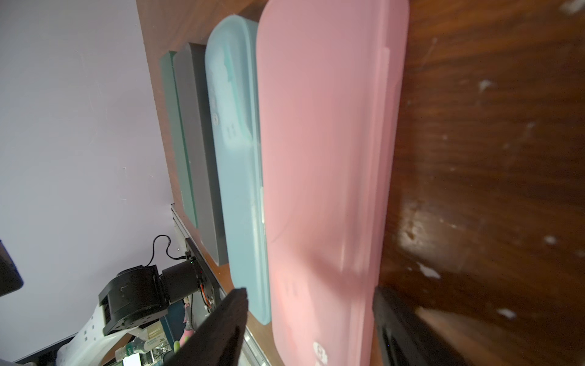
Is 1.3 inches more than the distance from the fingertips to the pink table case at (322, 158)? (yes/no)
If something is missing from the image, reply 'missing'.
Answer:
no
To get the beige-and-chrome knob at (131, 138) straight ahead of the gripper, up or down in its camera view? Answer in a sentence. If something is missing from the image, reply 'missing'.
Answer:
missing
